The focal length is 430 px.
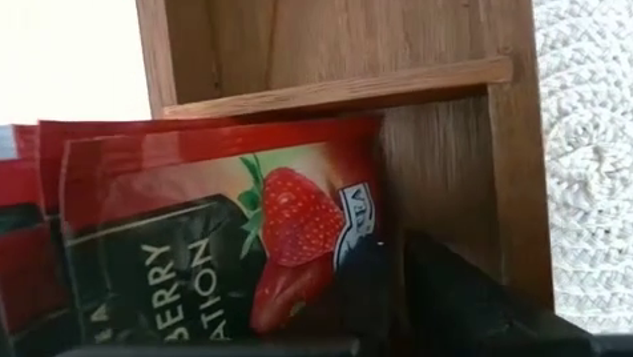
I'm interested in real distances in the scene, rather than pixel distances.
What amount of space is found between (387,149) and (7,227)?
0.088 m

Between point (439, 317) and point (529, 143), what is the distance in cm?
4.0

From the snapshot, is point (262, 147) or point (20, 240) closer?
point (20, 240)

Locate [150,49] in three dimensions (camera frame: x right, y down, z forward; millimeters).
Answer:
(-48, -37, 127)

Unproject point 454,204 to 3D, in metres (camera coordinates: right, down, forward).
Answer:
(0.038, 0.007, 0.117)

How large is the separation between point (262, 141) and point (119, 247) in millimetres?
34

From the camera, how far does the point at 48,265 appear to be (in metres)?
0.069

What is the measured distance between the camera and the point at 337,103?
0.100 m

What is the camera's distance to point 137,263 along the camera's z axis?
7.6 cm

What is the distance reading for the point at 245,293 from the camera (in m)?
0.088

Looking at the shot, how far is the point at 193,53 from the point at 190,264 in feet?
0.254

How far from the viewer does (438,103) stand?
0.115 meters

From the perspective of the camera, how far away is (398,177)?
0.123m

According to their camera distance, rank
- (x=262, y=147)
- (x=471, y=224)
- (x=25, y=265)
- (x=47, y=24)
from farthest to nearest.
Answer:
1. (x=47, y=24)
2. (x=471, y=224)
3. (x=262, y=147)
4. (x=25, y=265)

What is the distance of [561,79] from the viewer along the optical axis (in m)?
0.122

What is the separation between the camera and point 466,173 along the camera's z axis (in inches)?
4.51

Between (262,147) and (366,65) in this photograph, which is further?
(366,65)

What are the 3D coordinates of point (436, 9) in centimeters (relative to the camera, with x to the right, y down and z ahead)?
(3.4, -4.7, 11.6)

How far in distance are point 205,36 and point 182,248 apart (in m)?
0.084

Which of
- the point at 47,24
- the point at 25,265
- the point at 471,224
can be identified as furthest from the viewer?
the point at 47,24

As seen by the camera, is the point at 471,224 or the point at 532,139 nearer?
the point at 532,139

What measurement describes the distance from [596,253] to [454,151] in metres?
0.058

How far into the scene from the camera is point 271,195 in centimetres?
9.3
